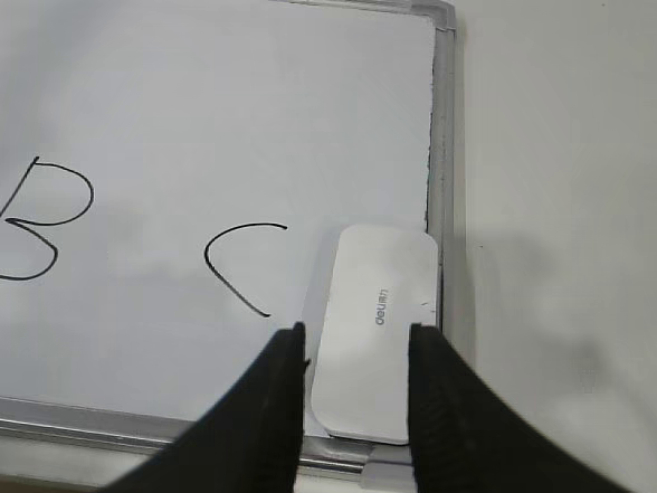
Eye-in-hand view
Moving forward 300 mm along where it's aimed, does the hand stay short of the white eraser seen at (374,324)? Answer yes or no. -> no
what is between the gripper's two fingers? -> the lower part of a white rounded block is between the gripper's fingers.
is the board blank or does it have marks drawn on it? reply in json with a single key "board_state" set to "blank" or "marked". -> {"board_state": "marked"}
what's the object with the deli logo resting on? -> it's resting on the whiteboard, by the board's right edge.
